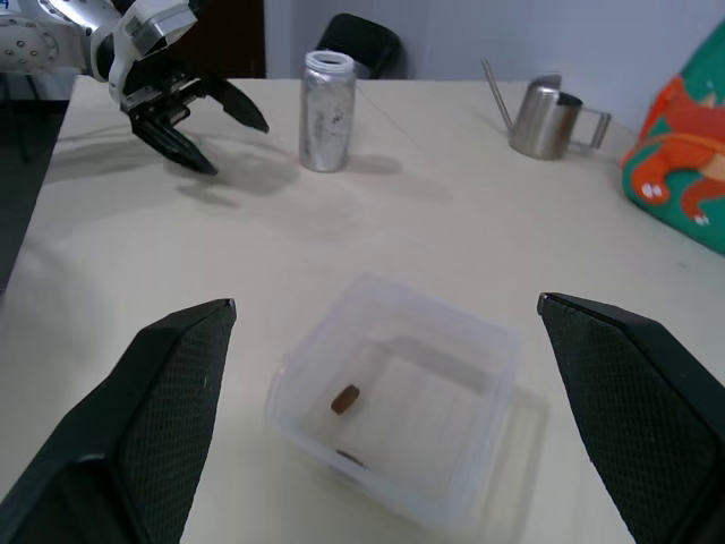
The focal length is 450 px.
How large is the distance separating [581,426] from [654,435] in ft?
0.07

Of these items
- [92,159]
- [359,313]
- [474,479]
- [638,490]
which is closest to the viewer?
[638,490]

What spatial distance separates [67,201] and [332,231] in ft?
0.80

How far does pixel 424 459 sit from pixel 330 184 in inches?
12.47

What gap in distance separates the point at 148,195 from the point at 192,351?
397mm

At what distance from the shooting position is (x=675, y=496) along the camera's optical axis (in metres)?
0.06

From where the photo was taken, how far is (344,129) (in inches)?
18.64

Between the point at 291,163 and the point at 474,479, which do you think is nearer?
the point at 474,479

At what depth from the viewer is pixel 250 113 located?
1.452ft

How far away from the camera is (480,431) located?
267mm

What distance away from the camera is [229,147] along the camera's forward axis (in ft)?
1.72

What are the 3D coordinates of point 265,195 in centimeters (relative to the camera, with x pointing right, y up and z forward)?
(-8.8, 7.5, 45.1)

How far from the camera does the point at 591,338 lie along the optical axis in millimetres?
83

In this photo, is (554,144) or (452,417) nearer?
(452,417)

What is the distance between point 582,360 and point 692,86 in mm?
572

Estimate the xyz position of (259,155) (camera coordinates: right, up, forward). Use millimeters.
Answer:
(-108, 132, 518)

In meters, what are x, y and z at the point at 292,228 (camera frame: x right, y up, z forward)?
(-0.056, 0.038, 0.412)

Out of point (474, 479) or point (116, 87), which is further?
point (116, 87)

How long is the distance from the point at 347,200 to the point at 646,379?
1.345 feet

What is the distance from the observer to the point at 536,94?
0.59 m

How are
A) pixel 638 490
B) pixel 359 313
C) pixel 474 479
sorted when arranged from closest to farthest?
pixel 638 490 < pixel 474 479 < pixel 359 313

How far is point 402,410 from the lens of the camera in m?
0.27

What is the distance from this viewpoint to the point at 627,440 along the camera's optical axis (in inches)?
2.82
